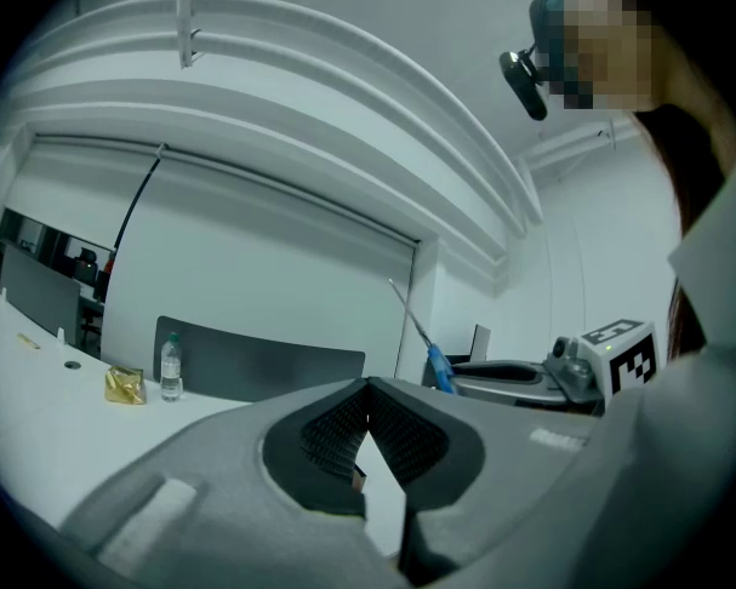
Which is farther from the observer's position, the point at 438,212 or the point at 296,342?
the point at 438,212

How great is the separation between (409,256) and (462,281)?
0.501 metres

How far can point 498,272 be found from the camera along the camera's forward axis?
1.712m

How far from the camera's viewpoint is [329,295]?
1021mm

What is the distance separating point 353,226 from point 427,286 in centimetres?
62.7

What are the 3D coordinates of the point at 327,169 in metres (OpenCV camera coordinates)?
(-0.208, -0.640, 0.811)

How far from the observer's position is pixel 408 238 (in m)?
1.298

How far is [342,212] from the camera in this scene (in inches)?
41.54

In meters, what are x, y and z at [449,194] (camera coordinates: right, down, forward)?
(0.584, -0.722, 1.148)

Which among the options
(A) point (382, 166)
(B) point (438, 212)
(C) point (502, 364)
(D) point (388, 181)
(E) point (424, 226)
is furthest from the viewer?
(B) point (438, 212)

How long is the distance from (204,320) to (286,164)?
871mm

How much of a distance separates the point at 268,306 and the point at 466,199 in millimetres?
1593

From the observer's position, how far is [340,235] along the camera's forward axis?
3.489 feet

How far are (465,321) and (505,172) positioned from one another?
1.116 m

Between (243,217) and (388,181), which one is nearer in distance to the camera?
(243,217)

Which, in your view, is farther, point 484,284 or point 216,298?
point 484,284

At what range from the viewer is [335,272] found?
104.3 centimetres

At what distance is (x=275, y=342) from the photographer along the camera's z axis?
2.056ft

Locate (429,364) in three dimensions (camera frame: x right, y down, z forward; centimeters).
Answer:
(36.7, 42.0, 102.5)

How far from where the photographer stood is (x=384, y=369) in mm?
1181

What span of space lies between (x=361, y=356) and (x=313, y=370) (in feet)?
0.718

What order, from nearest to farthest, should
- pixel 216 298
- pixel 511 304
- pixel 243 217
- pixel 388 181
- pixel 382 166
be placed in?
1. pixel 216 298
2. pixel 243 217
3. pixel 382 166
4. pixel 388 181
5. pixel 511 304

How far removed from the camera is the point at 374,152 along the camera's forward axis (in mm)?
862
